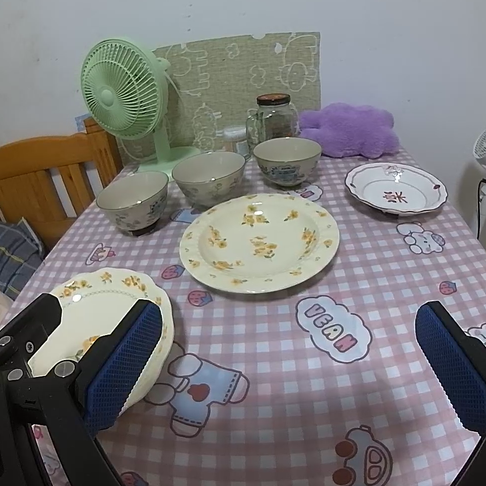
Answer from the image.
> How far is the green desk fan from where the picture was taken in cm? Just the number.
44.8
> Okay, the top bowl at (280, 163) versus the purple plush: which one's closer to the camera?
top bowl
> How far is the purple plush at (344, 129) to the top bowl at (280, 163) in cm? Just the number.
22.4
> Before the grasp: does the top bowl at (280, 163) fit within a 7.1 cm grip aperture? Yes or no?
No
